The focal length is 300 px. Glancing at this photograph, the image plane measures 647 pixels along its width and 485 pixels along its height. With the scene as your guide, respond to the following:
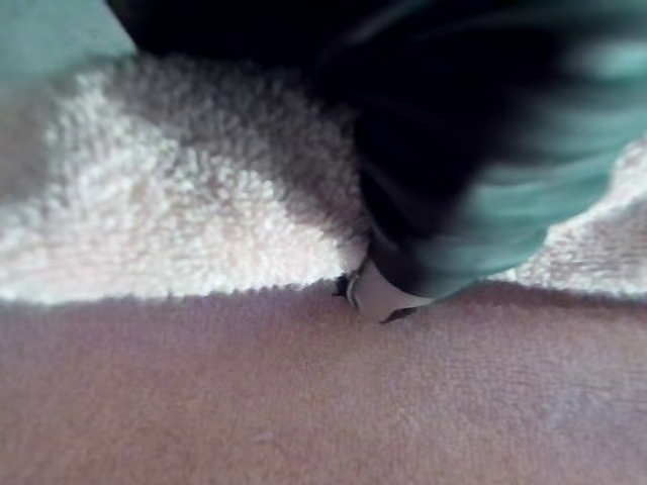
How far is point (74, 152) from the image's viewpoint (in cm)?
8.6

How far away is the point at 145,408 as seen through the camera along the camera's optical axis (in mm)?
112

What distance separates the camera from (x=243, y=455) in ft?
0.353

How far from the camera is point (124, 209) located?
9.3 cm

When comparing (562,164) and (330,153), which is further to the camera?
(330,153)

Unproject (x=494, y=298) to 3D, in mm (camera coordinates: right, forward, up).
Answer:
(64, 121, -18)

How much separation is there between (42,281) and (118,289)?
0.86 inches

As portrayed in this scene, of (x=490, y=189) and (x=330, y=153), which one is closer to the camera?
(x=490, y=189)

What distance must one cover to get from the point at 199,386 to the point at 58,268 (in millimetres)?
61

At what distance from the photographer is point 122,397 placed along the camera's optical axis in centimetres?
11.3

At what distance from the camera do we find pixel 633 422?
11.4 cm

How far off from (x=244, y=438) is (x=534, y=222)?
0.115m

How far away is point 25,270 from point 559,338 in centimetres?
19.5

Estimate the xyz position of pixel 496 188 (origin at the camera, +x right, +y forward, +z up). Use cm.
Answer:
(3.7, 6.9, 1.5)

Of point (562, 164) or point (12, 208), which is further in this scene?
point (12, 208)

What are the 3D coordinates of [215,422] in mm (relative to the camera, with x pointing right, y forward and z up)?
(-42, 111, -61)

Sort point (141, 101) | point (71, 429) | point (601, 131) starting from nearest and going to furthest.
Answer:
point (601, 131), point (141, 101), point (71, 429)

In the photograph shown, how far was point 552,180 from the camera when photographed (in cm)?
7.0

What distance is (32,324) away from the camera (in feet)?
0.382

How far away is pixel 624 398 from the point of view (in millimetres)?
106

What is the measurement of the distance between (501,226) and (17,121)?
13.1 centimetres

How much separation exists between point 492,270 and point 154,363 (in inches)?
4.80

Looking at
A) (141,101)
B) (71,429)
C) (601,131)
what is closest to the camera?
(601,131)
